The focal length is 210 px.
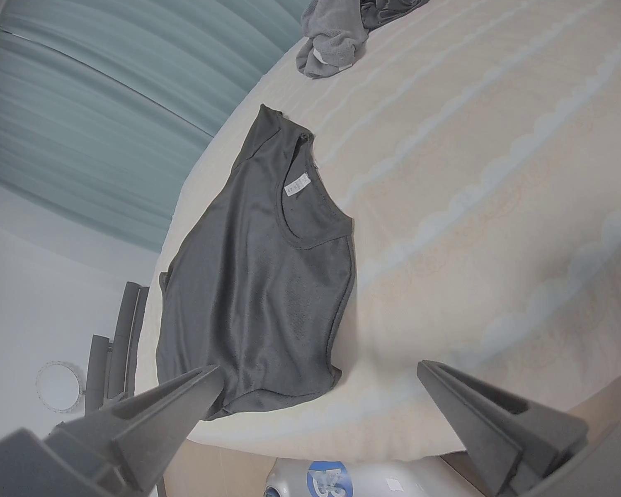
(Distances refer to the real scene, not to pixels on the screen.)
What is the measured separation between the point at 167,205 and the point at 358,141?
2.144 meters

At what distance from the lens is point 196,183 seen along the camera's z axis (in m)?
0.848

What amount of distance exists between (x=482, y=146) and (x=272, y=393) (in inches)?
9.74

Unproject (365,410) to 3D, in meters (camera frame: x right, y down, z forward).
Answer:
(0.035, 0.102, 0.112)

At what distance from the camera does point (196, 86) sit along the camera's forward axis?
1.128 metres

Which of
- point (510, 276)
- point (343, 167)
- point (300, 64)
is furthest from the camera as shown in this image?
point (300, 64)

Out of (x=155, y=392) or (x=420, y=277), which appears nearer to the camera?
(x=155, y=392)

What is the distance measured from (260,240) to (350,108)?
0.654 feet

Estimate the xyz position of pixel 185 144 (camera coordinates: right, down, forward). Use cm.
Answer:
(-95.3, -79.8, 141.6)

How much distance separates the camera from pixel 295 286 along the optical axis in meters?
0.188

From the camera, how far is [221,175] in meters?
0.549

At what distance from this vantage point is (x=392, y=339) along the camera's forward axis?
0.119 meters

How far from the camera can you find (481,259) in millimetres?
99

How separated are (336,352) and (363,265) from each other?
0.214ft

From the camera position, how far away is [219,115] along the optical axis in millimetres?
1325

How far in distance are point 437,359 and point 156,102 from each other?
186.5 centimetres

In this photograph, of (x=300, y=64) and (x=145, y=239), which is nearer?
(x=300, y=64)

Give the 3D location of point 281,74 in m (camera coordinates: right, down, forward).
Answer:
(-0.104, -0.622, 0.643)

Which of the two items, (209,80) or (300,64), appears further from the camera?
(209,80)

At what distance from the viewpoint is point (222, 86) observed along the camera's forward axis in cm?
117.5

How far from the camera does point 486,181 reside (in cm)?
10.8

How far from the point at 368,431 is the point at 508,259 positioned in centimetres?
13.1

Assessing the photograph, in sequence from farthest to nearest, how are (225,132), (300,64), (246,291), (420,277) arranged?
(225,132), (300,64), (246,291), (420,277)
